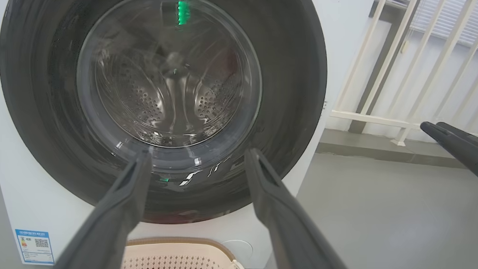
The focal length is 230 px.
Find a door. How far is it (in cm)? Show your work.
Location: (43, 91)
Edge pixels: (2, 85), (323, 85)
Apparent size = 323 − 2 = 321 px
Real size ≈ 48.4 cm
Depth = focal length × real size ÷ apparent size = 230 × 48.4 ÷ 321 = 34.7 cm
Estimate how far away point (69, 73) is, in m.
0.36
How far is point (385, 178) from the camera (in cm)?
130.3
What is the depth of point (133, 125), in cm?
45.4
